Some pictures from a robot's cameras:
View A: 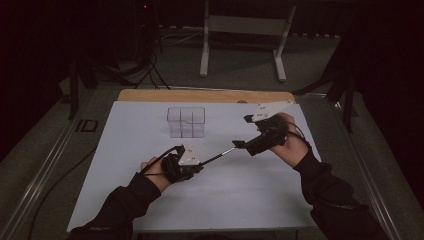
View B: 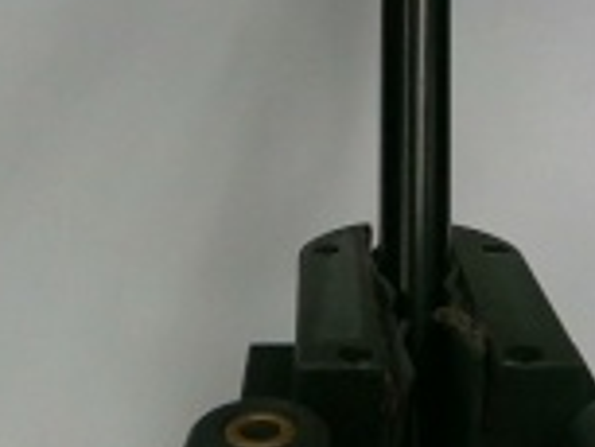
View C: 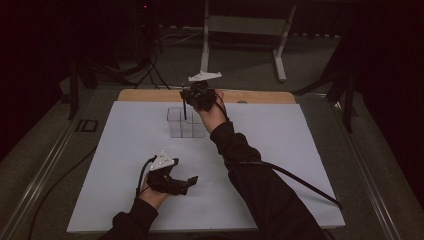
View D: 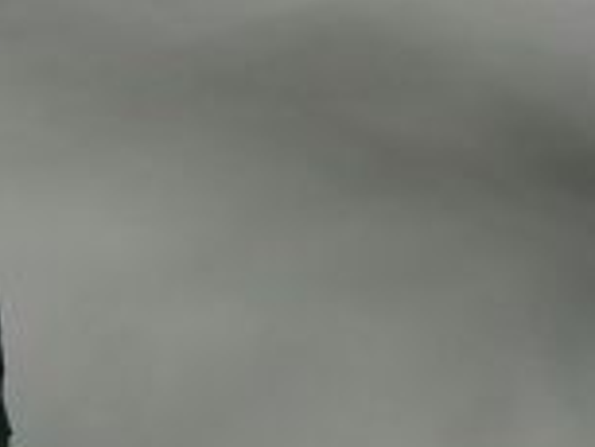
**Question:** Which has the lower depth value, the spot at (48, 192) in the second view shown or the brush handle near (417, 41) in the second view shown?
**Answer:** brush handle near (417, 41) in the second view shown

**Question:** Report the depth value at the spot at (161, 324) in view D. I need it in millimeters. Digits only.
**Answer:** 184

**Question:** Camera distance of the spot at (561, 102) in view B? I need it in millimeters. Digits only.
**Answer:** 218

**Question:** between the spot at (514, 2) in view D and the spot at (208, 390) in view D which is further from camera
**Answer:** spot at (514, 2) in view D

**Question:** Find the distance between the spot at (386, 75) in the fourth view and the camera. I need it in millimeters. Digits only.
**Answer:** 266

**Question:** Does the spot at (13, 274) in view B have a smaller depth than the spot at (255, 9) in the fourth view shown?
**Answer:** Yes.

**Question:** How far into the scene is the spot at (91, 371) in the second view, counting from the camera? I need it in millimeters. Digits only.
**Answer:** 205

